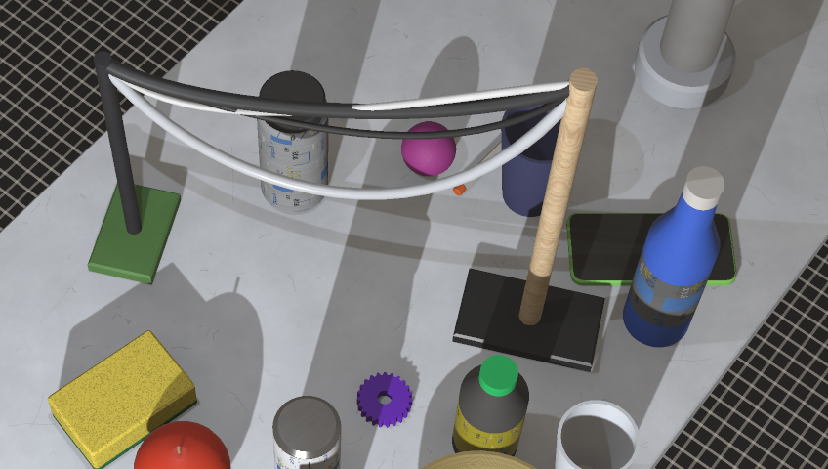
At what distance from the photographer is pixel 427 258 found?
1585mm

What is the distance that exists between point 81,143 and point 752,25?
1.197m

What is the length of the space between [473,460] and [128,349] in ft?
1.007

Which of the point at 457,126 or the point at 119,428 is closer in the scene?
the point at 119,428

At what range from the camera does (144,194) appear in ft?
5.206

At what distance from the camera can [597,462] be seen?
147.7 centimetres

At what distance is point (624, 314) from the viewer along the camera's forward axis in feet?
5.108

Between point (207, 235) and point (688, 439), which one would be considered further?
point (688, 439)

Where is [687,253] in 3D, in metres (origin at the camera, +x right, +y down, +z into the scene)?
(0.221, 0.015, 1.418)

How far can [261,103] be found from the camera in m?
1.343

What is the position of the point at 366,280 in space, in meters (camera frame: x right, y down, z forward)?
(-0.042, 0.041, 1.571)

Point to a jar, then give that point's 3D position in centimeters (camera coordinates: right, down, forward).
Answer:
(293, 144), at (-10.3, -7.7, 149.4)

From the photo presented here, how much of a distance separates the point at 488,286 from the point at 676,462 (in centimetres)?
91.9

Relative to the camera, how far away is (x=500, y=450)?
144.9 cm

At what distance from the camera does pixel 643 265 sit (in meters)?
1.467

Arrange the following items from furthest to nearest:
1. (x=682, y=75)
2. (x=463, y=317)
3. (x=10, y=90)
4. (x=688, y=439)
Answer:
(x=10, y=90) → (x=688, y=439) → (x=682, y=75) → (x=463, y=317)

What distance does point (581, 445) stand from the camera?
1459 mm

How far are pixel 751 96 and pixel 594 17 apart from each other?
0.172 metres

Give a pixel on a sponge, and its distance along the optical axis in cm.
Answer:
(122, 400), 146.4 cm
